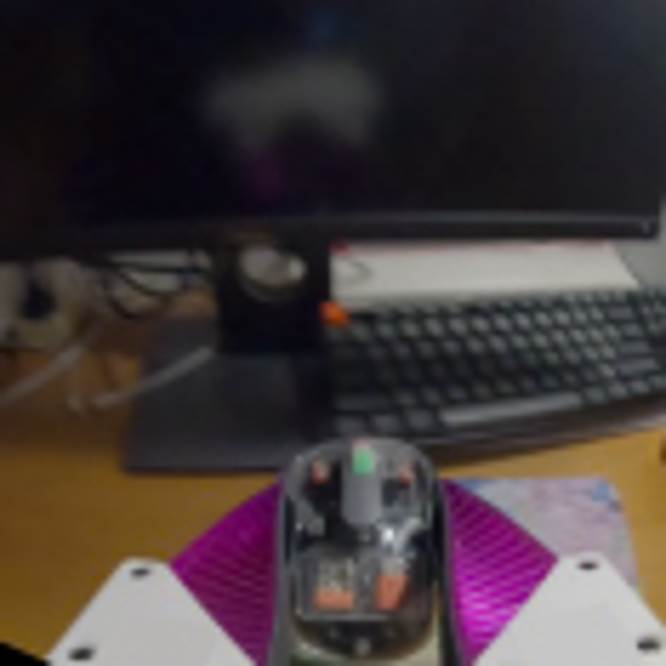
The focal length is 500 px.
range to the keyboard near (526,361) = 381mm
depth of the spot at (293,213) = 266mm
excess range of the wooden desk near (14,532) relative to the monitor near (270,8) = 103mm
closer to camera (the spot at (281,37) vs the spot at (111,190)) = the spot at (281,37)
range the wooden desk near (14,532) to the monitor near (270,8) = 396mm
